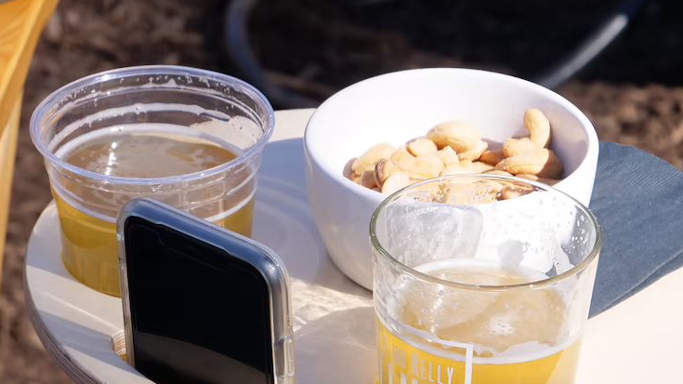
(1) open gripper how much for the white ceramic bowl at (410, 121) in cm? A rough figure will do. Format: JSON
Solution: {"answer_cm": 11}
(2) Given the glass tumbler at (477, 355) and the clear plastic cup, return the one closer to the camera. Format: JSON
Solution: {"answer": "glass tumbler"}
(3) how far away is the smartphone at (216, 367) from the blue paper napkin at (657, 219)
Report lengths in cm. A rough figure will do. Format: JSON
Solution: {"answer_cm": 21}
